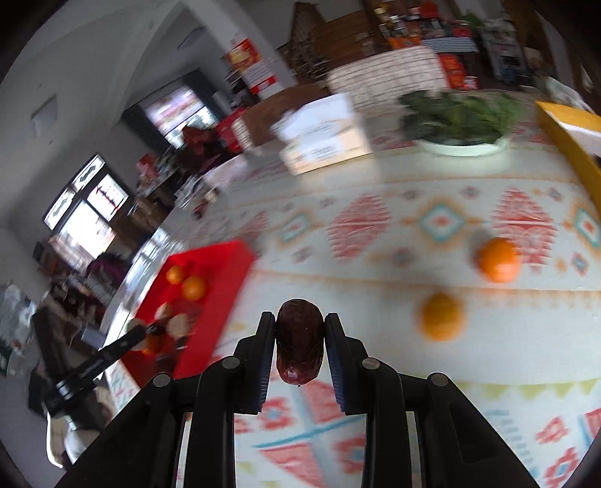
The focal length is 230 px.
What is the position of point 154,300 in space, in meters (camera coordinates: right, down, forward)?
(-0.278, 0.080, 0.382)

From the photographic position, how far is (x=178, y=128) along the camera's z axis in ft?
15.780

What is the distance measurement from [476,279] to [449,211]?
8.2 centimetres

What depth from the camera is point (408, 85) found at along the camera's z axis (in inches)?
21.24

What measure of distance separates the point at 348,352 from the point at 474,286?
0.432ft

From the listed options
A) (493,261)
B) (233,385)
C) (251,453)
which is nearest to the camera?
(233,385)

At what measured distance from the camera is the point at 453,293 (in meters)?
0.146

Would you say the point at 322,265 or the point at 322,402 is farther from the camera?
the point at 322,265

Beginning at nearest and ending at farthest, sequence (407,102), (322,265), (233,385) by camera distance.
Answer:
(233,385), (322,265), (407,102)

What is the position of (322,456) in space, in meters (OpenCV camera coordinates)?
(0.018, 0.141, 0.119)

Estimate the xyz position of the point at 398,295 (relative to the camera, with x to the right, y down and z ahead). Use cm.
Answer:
(8.2, 3.0, 17.2)

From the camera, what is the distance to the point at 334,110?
0.312m

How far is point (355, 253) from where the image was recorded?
22.5 centimetres

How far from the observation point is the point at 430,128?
0.231 meters

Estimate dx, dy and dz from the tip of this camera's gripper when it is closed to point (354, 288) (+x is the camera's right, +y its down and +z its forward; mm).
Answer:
(50, -10, 70)

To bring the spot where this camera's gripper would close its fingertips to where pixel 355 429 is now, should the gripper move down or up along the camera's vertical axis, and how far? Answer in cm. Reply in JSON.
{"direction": "down", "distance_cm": 8.1}

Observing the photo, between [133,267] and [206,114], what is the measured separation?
21.268 feet

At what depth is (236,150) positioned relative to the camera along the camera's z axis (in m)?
2.670

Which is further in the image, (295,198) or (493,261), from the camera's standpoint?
(295,198)

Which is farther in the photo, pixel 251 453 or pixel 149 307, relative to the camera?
pixel 149 307

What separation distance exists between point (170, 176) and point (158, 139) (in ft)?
7.089

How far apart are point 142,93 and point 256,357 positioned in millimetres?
6803

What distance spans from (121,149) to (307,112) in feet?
19.229

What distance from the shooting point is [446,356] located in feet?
0.403

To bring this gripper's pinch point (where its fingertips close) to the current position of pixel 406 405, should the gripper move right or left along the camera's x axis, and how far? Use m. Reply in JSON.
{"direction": "right", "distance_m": 0.035}

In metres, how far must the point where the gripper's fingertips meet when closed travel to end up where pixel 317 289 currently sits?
0.094

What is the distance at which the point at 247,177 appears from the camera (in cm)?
56.2
